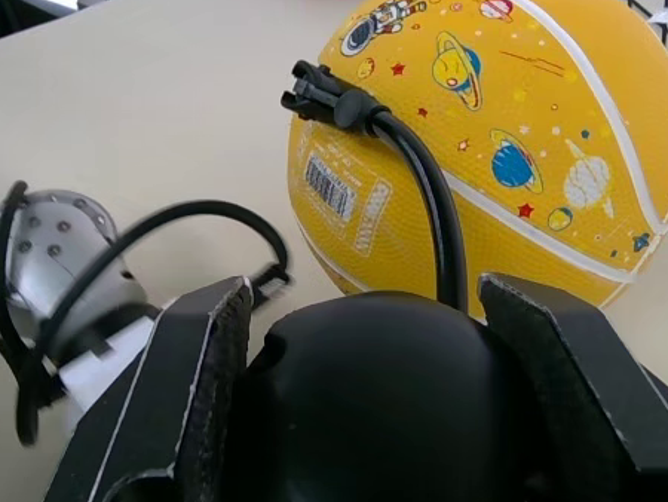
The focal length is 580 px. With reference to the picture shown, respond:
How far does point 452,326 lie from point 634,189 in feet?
0.54

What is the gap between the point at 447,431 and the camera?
7.0 centimetres

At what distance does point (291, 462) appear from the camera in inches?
2.69

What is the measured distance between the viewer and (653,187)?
220 millimetres

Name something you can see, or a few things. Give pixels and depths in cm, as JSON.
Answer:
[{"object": "ball", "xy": [501, 129], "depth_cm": 20.1}]

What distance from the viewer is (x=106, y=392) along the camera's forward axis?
6.5 cm

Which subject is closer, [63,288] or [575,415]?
[575,415]

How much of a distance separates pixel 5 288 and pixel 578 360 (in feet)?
0.77

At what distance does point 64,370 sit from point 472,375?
177mm

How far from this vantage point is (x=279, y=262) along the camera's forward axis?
0.766 feet

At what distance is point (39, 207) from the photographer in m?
0.25

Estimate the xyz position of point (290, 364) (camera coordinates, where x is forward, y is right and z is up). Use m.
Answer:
(0.078, -0.006, -0.015)

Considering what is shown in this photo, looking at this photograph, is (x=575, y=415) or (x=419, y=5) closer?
(x=575, y=415)

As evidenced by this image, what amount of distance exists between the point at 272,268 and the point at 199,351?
0.528 feet

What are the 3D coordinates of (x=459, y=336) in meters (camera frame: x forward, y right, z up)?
(0.081, 0.017, -0.012)

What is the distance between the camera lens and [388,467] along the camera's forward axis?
67 mm

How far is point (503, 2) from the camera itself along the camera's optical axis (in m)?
0.21
